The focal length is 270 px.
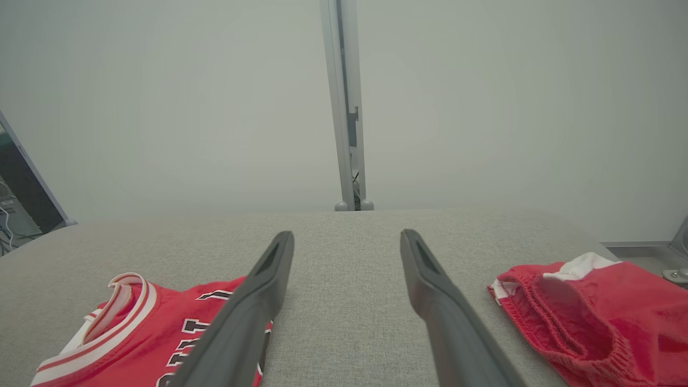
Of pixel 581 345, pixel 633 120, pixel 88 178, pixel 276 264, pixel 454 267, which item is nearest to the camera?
pixel 276 264

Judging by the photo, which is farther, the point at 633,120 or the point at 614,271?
the point at 633,120

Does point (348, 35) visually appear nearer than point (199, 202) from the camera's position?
Yes

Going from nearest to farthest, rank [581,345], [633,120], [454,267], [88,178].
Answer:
[581,345], [454,267], [633,120], [88,178]

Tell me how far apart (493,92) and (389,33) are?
0.905 feet

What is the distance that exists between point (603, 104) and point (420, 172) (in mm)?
441

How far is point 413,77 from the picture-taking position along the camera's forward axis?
0.621m

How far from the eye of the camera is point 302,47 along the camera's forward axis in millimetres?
614

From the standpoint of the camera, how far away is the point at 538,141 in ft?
2.139

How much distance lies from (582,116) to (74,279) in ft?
3.421

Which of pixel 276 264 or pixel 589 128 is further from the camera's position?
pixel 589 128

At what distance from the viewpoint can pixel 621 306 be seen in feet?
0.659

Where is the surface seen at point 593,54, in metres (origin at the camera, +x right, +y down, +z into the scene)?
(0.545, -0.351, 0.549)

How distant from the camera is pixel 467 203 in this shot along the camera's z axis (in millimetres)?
754

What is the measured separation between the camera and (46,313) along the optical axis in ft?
1.028

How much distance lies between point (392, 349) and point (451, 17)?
659mm

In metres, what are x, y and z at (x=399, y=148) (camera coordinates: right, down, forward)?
(0.148, -0.177, 0.703)

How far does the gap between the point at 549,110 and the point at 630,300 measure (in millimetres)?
578

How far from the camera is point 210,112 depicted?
2.289 feet

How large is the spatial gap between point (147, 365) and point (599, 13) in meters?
0.933

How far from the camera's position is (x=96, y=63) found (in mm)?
655

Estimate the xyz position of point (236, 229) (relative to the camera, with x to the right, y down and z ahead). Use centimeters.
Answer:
(-18.6, 2.6, 45.8)

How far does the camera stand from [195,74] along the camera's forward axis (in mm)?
658
